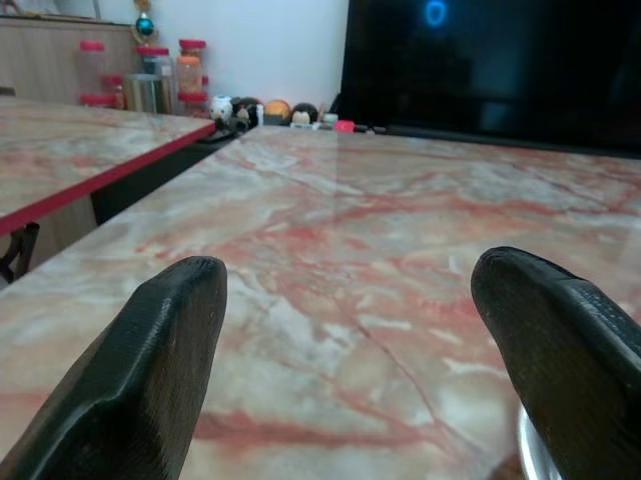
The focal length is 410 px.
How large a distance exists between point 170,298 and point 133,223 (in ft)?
1.248

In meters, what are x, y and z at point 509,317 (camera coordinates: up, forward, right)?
(-0.017, 0.089, 0.040)

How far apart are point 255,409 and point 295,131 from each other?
0.710 meters

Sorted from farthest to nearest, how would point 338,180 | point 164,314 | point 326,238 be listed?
point 338,180, point 326,238, point 164,314

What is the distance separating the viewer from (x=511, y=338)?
8.9 cm

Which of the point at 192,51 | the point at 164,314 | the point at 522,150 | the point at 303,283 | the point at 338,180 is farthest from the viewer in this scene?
the point at 192,51

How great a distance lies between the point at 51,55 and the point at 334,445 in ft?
4.695

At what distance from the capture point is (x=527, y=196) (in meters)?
0.553

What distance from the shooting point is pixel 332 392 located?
0.231 metres

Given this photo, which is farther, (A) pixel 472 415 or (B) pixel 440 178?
(B) pixel 440 178

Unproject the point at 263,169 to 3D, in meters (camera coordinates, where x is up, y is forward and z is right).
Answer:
(0.105, 0.599, -0.087)

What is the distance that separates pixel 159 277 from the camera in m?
0.083

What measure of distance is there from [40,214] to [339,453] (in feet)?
1.436

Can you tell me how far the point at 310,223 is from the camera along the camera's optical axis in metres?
0.433

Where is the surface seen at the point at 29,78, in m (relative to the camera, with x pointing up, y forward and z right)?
(0.458, 1.144, -0.824)

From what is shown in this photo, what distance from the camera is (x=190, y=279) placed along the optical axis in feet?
0.269

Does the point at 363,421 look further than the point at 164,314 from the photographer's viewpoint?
Yes

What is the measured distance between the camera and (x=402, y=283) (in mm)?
337

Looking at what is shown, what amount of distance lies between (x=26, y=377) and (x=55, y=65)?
1316mm

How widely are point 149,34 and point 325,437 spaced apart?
1705mm

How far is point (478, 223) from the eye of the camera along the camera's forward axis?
0.460 m

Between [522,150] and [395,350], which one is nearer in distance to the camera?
[395,350]

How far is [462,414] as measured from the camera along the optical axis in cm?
22.3
